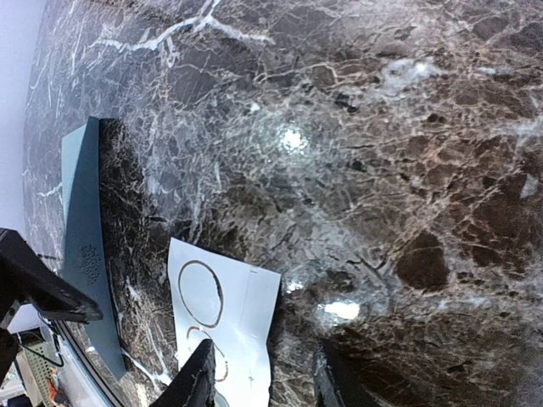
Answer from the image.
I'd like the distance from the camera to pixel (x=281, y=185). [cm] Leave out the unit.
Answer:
10.0
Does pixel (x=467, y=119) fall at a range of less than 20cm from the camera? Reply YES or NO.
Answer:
YES
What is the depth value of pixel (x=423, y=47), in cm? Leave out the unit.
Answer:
6.7
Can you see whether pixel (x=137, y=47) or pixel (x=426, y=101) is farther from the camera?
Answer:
pixel (x=137, y=47)
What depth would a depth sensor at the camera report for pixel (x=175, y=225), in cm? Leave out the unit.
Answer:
13.9
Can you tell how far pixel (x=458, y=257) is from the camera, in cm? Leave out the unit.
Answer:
6.6
